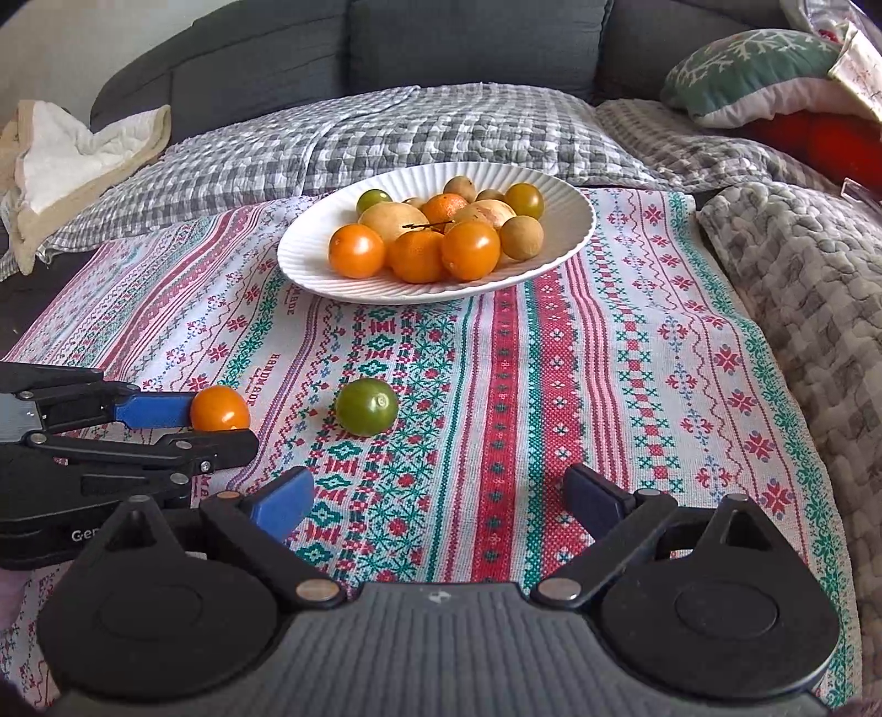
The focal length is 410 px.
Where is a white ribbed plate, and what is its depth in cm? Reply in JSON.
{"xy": [568, 220], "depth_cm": 24.3}
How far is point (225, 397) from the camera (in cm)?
17.9
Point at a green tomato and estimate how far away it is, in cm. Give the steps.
Location: (365, 404)
Edges: (335, 407), (398, 407)
Size in the image = 398 - 335 = 63 px
Physical size: about 2.9 cm
Distance from the camera = focal length * physical size / size in the image = 410 * 2.9 / 63 = 18.9 cm
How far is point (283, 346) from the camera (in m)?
0.24
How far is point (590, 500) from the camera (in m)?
0.12
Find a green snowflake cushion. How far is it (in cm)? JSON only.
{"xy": [730, 88], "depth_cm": 28.2}
